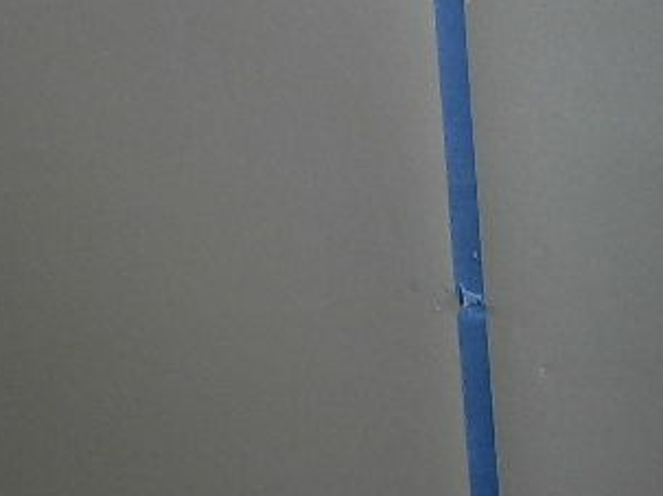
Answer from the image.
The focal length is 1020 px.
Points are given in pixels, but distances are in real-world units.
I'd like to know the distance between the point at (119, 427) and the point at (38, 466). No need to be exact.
0.03 m
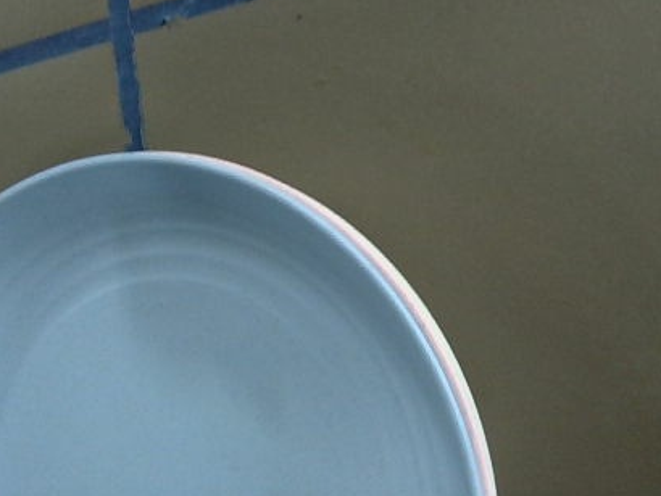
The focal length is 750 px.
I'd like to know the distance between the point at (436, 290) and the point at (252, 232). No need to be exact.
0.06 m
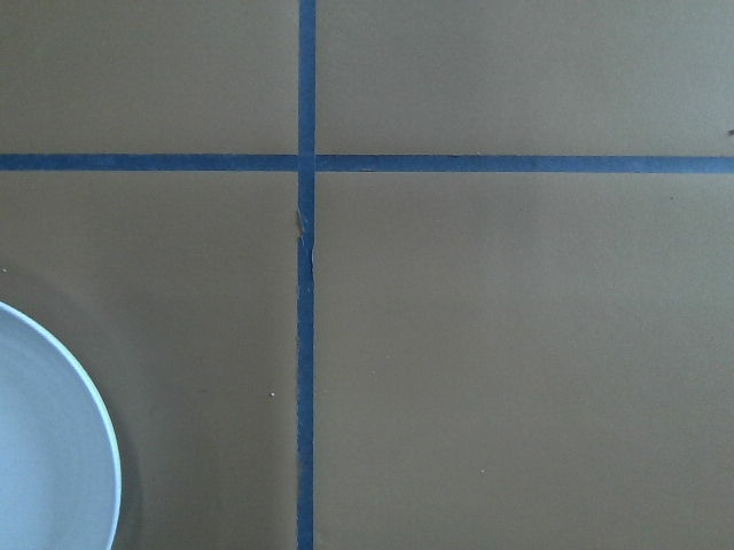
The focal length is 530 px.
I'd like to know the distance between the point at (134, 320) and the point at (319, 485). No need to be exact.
0.15 m
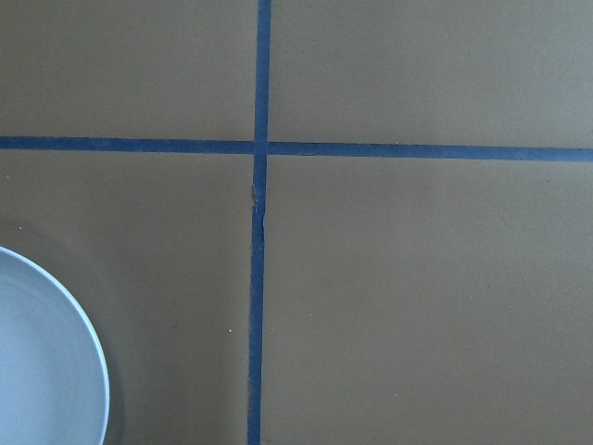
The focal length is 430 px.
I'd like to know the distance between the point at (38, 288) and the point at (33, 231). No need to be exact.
0.05 m
